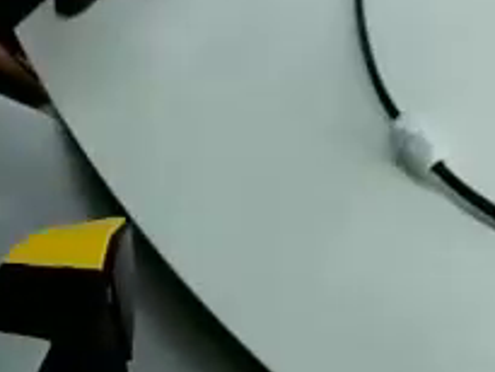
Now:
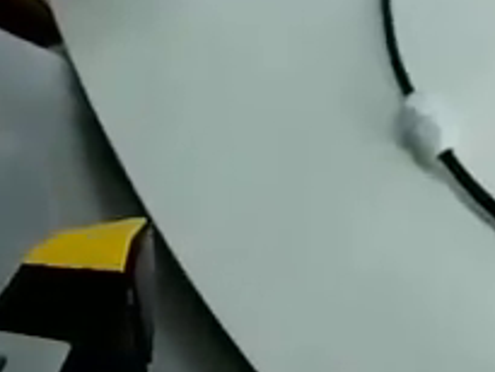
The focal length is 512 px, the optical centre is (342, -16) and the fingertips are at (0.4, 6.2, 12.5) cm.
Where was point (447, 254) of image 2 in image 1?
[450, 256]
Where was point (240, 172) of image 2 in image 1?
[242, 206]
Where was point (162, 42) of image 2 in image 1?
[152, 94]
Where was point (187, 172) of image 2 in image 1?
[189, 214]
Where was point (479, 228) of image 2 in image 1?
[478, 230]
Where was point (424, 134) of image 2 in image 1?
[416, 150]
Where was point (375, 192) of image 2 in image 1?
[371, 208]
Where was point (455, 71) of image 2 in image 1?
[435, 93]
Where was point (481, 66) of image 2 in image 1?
[460, 86]
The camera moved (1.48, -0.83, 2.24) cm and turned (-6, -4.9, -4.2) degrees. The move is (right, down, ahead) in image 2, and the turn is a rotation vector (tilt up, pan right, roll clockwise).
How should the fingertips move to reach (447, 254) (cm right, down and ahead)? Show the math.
In image 1: (450, 256)
Lens distortion: noticeable, but triangulation still works here
Without the rotation = (450, 256) rotated by (6, 4.9, 4.2) degrees = (472, 204)
Disparity in y = 204 − 254 = -50 px
Pixels from centre = 204 − (-16) = 220 px
Depth = (focal length × move down − pixels from centre × move ahead) / disparity = (512 × (-0.83) − 220 × 2.24) / (-50) = (-424.96 − 492.8) / (-50) = -917.76 / (-50) = 18.4 cm
Right of the camera ≈ 4.3 cm
Down from the camera ≈ 11.0 cm
From the fingertips = (right, down, depth) − fingertips = (4.3, 11.0, 18.4) − (0.4, 6.2, 12.5) = (3.9, 4.8, 5.9) cm
Between the fingers? no
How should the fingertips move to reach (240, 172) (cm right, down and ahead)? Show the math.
In image 1: (242, 206)
Lens distortion: noticeable, but triangulation still works here
Without the rotation = (242, 206) rotated by (6, 4.9, 4.2) degrees = (276, 137)
Disparity in x = 276 − 240 = 36 px
Pixels from centre = 276 − 342 = -66 px
Depth = (focal length × move right − pixels from centre × move ahead) / disparity = (512 × 1.48 − (-66) × 2.24) / 36 = (757.76 − (-147.84)) / 36 = 905.6 / 36 = 25.2 cm
Right of the camera ≈ -5.3 cm
Down from the camera ≈ 9.9 cm
From the fingertips = (right, down, depth) − fingertips = (-5.3, 9.9, 25.2) − (0.4, 6.2, 12.5) = (-5.7, 3.7, 12.7) cm
Between the fingers? no
